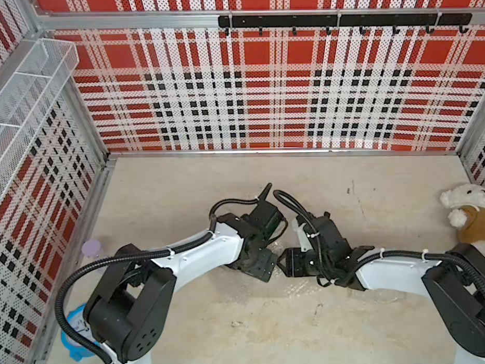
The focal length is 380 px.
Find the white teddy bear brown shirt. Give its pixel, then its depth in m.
(473, 210), 0.981 m
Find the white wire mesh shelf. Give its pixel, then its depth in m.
(22, 102), 0.815 m
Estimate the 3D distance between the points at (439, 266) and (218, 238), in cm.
33.3
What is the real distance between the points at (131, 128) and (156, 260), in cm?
79.3
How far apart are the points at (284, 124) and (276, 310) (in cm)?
58.6
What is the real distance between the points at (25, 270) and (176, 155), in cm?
57.2
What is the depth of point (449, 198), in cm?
105.9
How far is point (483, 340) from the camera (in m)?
0.480
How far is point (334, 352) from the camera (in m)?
0.848
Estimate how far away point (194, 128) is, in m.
1.227
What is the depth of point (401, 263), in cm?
59.9
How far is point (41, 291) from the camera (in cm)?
95.1
